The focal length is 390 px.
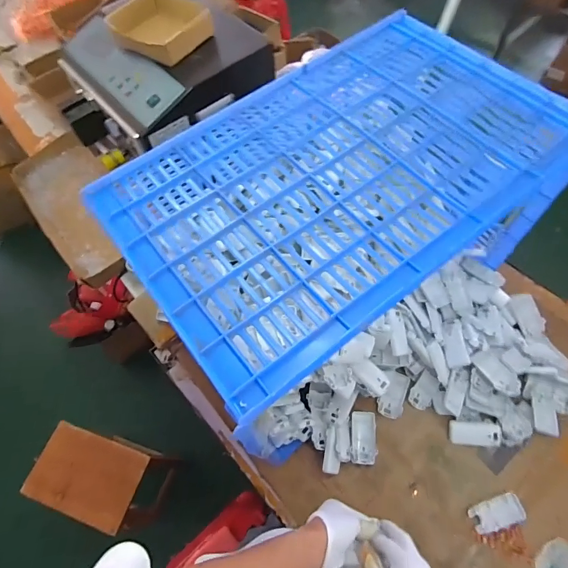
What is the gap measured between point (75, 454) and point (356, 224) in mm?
1026

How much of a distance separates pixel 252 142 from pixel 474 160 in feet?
1.032

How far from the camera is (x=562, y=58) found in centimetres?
186.2

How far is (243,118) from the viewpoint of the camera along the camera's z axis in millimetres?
628

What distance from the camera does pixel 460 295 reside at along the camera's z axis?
85.2cm

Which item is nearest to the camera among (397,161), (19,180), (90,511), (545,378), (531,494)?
(397,161)

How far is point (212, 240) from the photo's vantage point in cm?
50.2

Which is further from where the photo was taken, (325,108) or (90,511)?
(90,511)

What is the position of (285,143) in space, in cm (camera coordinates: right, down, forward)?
(0.3, -20.7, 58.0)

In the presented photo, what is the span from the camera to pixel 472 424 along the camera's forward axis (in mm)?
748

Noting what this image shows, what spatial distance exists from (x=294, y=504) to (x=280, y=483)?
0.154 ft

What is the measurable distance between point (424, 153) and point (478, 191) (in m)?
0.096

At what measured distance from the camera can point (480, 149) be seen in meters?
0.542

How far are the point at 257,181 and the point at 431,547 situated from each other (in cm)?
68.6

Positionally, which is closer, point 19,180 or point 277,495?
point 277,495

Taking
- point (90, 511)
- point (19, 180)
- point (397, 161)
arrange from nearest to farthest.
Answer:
point (397, 161)
point (90, 511)
point (19, 180)

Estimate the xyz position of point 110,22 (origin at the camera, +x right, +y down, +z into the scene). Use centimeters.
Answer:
(-40.1, -60.5, 90.8)

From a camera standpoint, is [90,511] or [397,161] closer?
[397,161]

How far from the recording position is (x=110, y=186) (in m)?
0.556

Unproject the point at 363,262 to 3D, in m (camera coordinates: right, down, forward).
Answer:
(0.098, -0.026, 0.480)

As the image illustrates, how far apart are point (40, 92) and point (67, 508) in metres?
1.226

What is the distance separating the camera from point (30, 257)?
1.938 m

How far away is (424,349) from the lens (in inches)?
30.16
